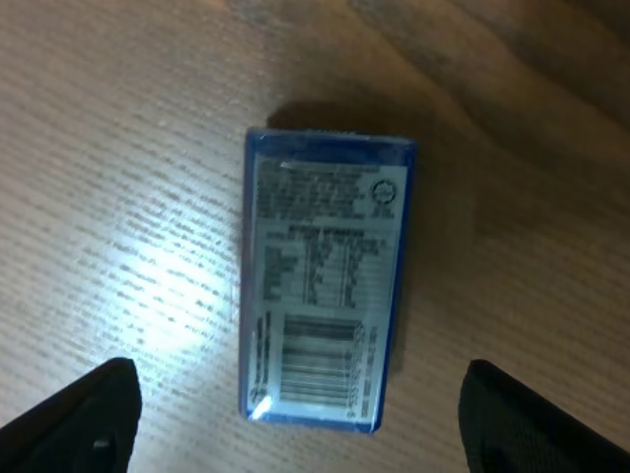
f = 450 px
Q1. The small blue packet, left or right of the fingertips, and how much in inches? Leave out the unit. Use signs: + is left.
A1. -0.3

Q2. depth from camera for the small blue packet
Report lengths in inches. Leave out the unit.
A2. 4.4

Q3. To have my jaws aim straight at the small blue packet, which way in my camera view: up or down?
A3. up

